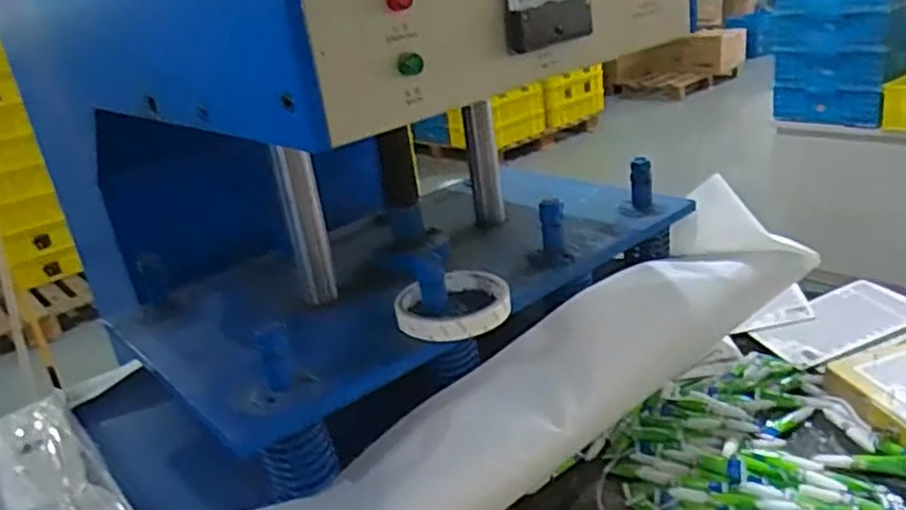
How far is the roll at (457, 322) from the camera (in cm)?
56.3
